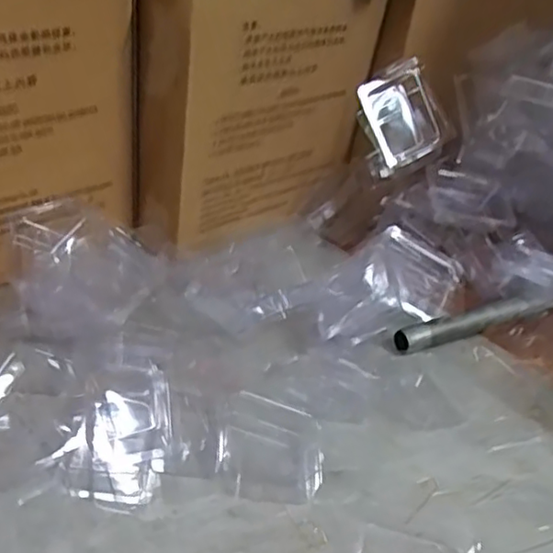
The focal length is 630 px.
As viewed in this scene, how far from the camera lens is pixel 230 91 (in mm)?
670

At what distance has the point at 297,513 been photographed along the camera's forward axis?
1.475 feet

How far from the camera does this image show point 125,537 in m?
0.400

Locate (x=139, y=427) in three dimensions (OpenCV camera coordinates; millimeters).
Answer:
(-108, 120, 479)

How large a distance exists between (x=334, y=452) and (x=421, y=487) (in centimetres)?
7.2

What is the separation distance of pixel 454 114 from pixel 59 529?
70.7cm

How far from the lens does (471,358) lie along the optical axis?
0.650 m

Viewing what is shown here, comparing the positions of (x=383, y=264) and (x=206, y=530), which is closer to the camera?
(x=206, y=530)

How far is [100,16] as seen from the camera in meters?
0.602

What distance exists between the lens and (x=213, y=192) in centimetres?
72.8

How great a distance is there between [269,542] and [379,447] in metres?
0.140

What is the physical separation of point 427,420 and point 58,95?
443 millimetres

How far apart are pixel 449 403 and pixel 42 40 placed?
1.572ft

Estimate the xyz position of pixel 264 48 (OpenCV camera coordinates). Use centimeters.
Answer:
(-1.7, -21.4, 67.8)

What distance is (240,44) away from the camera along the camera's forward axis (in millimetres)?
648

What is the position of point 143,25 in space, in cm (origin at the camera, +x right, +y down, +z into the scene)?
(-12.8, -22.7, 63.9)

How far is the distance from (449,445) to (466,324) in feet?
0.509

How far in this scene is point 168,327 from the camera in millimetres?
580

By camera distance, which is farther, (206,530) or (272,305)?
(272,305)

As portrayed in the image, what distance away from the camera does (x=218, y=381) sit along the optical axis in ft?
1.784
